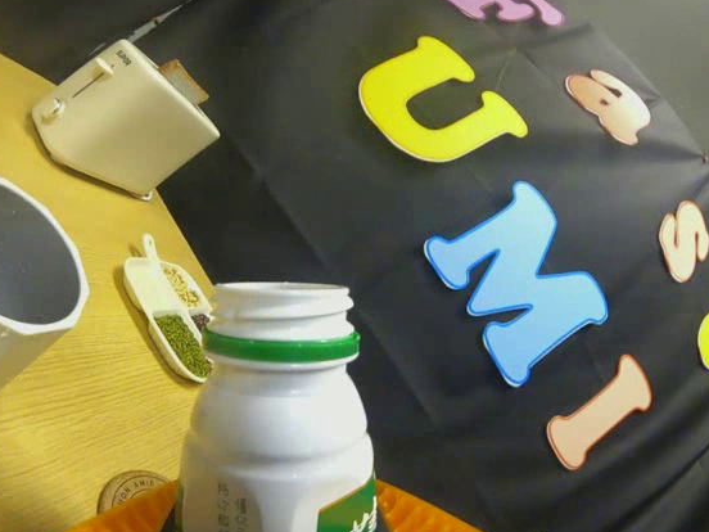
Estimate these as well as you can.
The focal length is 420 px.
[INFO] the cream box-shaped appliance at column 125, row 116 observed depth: 15.3 in
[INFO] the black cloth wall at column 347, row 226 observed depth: 30.3 in
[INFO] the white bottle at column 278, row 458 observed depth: 3.3 in
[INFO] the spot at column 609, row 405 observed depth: 28.5 in
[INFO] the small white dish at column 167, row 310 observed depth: 15.5 in
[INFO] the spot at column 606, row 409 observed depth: 28.4 in
